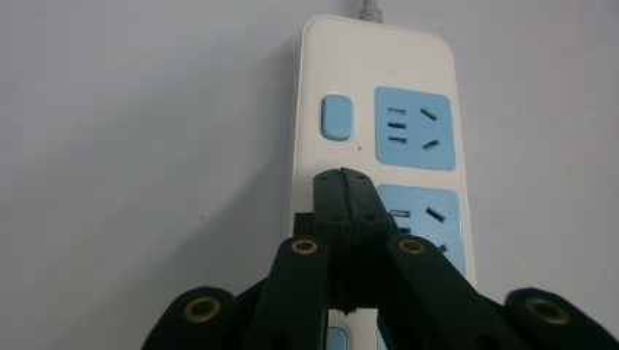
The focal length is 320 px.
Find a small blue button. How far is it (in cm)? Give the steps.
Location: (336, 127)
Opposite edges: (321, 118), (351, 118)
Size in pixels = 351 - 321 = 30 px
True size ~ 1.2 cm
Depth = focal length * true size / size in pixels = 320 * 1.2 / 30 = 12.8 cm
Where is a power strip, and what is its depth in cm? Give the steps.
Location: (377, 121)
Opposite edges: (292, 141), (461, 153)
Size in pixels = sqrt((461 - 292)**2 + (153 - 141)**2) = 169 px
True size ~ 7.1 cm
Depth = focal length * true size / size in pixels = 320 * 7.1 / 169 = 13.4 cm
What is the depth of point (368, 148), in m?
0.126
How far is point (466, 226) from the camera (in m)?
0.124
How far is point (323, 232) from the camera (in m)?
0.076
